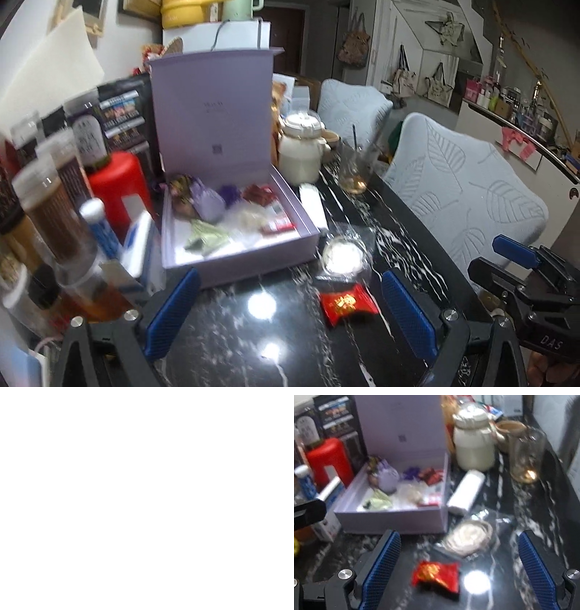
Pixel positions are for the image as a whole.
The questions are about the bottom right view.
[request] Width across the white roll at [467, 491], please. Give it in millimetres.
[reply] Maybe 49 millimetres.
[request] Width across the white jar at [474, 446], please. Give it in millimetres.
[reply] Maybe 100 millimetres.
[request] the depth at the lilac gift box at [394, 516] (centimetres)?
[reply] Somewhere near 34.4 centimetres.
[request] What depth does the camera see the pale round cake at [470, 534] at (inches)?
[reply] Somewhere near 12.8 inches.
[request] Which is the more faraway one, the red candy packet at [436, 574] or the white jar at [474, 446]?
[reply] It would be the white jar.
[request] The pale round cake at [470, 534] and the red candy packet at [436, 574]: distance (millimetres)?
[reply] ~94 millimetres
